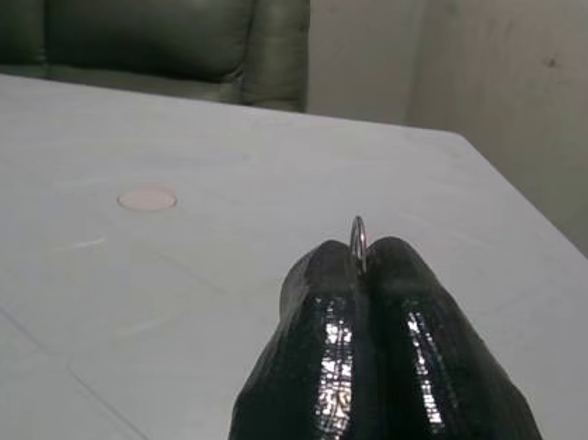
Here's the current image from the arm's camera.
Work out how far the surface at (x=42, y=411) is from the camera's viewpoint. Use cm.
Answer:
25.5 cm
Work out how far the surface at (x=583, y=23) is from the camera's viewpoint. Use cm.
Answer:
79.7 cm
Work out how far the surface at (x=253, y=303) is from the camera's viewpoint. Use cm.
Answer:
35.5 cm
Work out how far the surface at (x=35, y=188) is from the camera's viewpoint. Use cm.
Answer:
47.9 cm
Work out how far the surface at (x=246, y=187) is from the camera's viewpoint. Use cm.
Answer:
53.5 cm
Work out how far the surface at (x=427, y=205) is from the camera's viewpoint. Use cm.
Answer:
54.7 cm
